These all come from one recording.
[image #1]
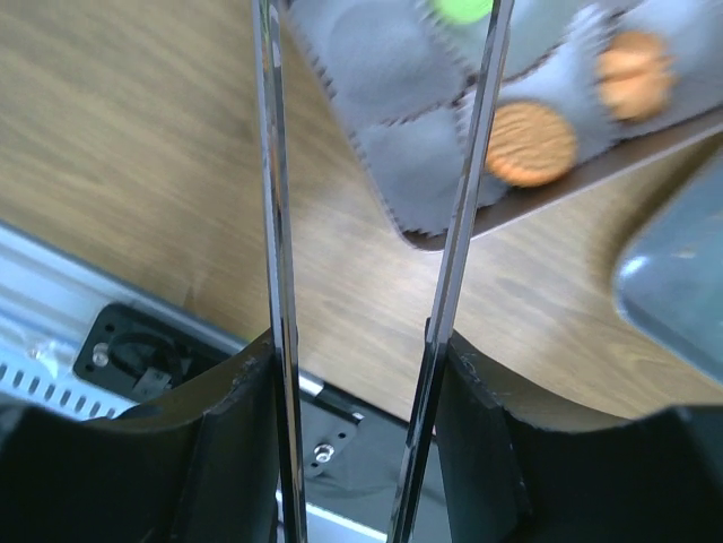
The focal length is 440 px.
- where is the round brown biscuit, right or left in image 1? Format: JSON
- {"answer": "right"}
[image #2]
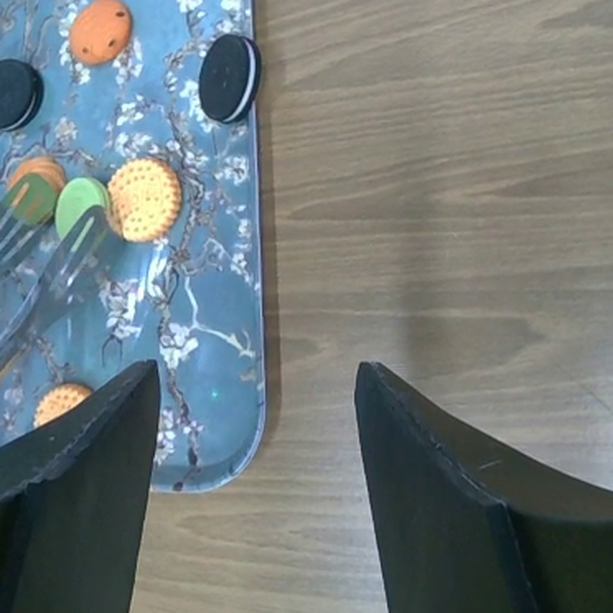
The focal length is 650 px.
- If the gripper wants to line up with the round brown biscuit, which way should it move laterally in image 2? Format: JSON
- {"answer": "left"}
